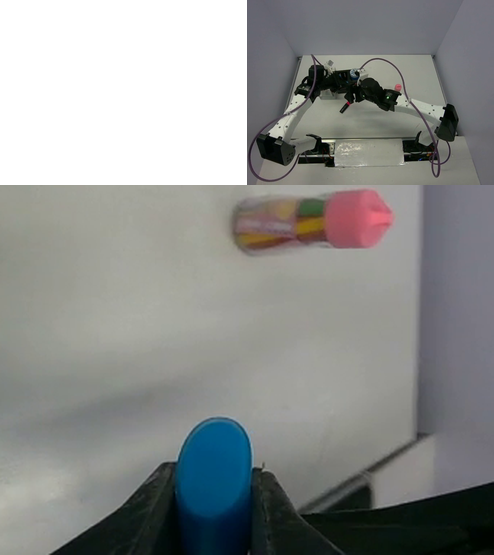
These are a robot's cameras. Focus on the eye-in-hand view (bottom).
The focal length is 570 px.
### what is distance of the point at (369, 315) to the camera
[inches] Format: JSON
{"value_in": 27.1}

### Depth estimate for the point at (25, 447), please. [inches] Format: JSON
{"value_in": 14.4}

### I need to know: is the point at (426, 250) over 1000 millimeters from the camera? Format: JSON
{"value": false}

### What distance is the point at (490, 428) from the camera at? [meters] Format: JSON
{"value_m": 0.802}

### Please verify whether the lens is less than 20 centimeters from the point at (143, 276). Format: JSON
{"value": false}

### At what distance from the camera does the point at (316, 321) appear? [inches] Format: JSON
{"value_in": 23.8}

